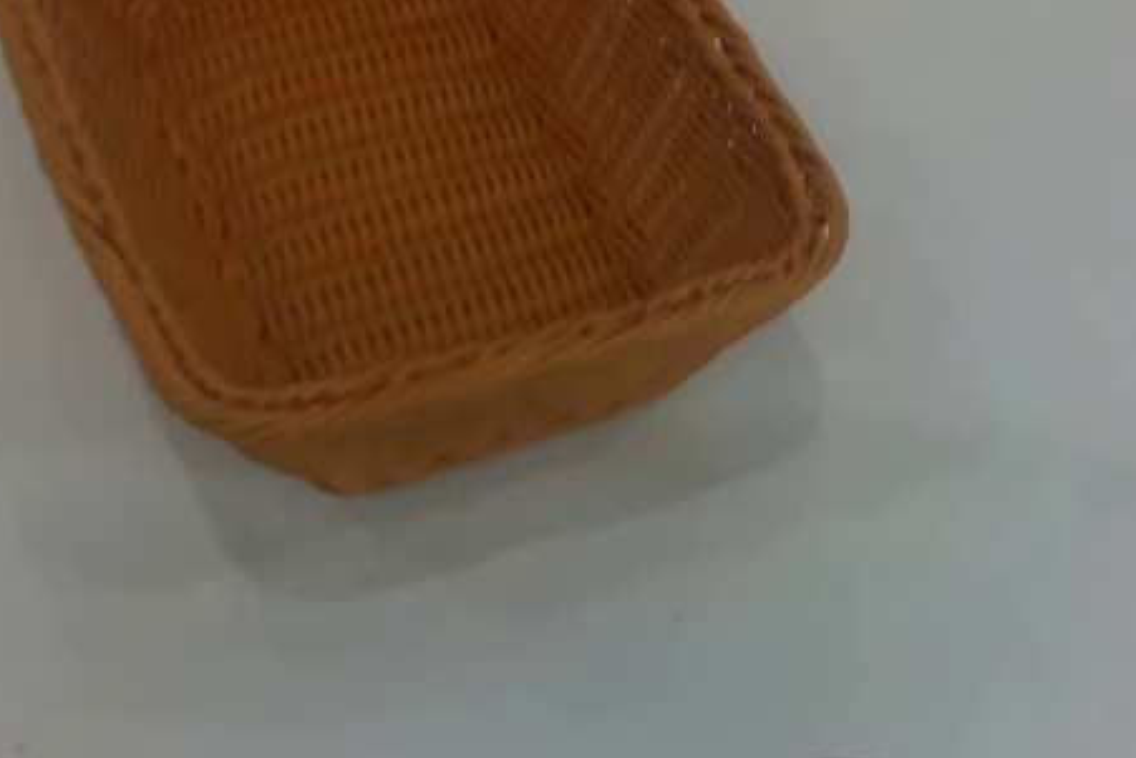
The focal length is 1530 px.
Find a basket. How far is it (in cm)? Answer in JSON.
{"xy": [426, 164], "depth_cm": 52.7}
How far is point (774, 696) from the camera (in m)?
0.45
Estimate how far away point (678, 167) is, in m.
0.48
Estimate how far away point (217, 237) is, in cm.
50.1
